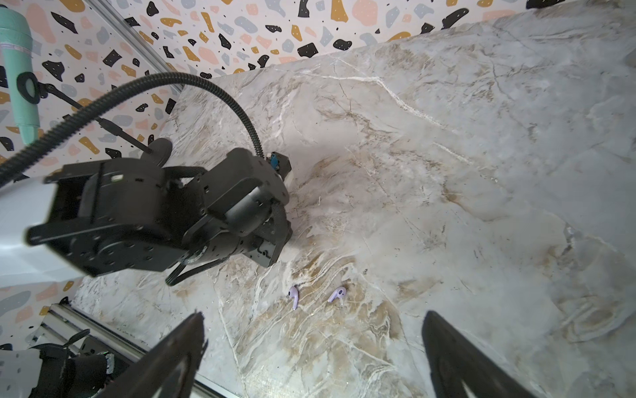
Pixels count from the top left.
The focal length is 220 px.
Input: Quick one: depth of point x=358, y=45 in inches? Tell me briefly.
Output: Roughly 23 inches.
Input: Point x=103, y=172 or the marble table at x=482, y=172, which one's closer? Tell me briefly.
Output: Should be point x=103, y=172.
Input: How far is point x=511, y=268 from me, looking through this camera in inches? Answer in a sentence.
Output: Its depth is about 11 inches.
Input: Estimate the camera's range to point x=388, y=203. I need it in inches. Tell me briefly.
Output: Estimated at 15 inches.
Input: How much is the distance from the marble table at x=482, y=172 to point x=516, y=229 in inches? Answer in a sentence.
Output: I'd say 3 inches.
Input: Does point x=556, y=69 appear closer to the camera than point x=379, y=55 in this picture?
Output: yes
